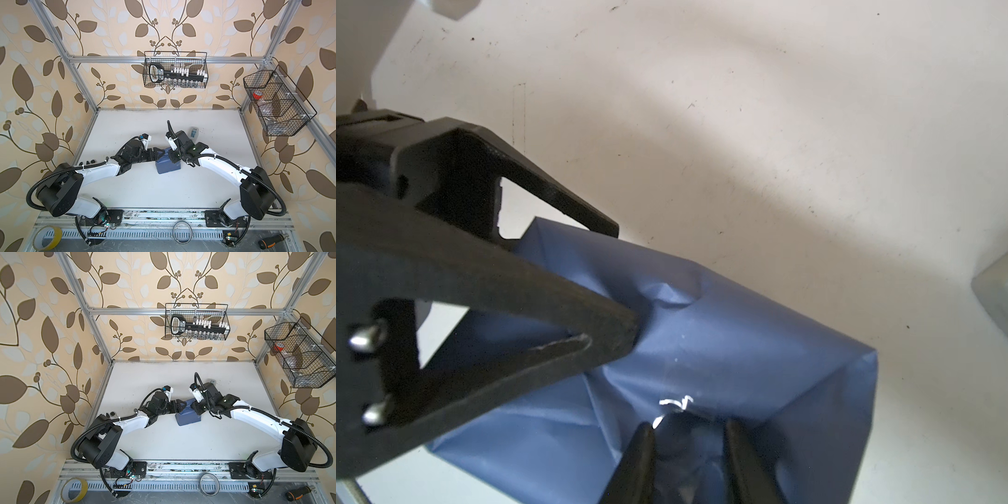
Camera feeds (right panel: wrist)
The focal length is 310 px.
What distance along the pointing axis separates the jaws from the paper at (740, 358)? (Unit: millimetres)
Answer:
Estimated 15 millimetres.
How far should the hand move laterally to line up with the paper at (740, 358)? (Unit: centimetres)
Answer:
1.7 centimetres to the right, roughly.
